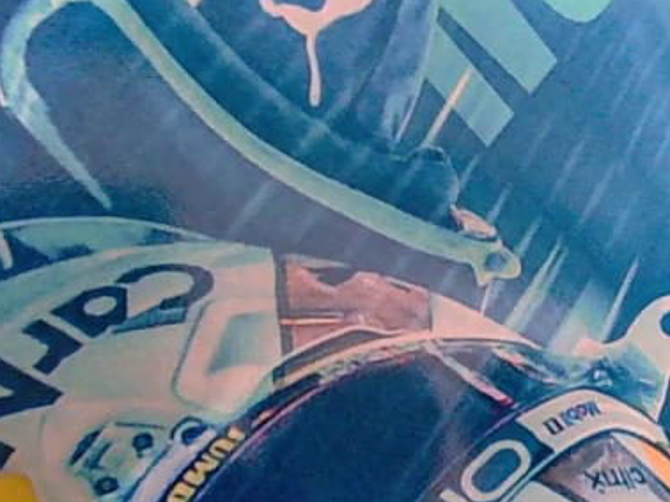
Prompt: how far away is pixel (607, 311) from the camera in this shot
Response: Pixel (607, 311) sits 13.3 centimeters from the camera.

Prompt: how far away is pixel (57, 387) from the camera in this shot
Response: Pixel (57, 387) sits 9.8 centimeters from the camera.

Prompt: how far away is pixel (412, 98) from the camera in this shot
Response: Pixel (412, 98) sits 11.9 centimeters from the camera.

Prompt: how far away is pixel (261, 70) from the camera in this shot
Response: Pixel (261, 70) sits 10.9 centimeters from the camera.

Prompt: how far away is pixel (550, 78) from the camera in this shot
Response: Pixel (550, 78) sits 13.0 centimeters from the camera.

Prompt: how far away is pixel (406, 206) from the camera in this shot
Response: Pixel (406, 206) sits 11.8 centimeters from the camera.

